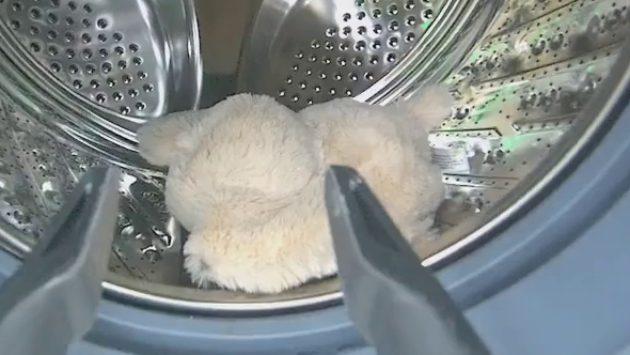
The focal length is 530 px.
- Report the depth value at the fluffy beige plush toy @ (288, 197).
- 34.4 centimeters.
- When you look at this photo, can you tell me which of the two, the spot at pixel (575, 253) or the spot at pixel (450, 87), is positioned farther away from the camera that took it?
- The spot at pixel (450, 87).
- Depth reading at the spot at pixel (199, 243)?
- 30.7 centimeters.
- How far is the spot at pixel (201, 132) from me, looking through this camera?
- 36.3 centimeters.
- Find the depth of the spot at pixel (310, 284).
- 29.9 centimeters.
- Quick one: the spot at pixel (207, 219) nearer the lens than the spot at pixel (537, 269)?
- No.
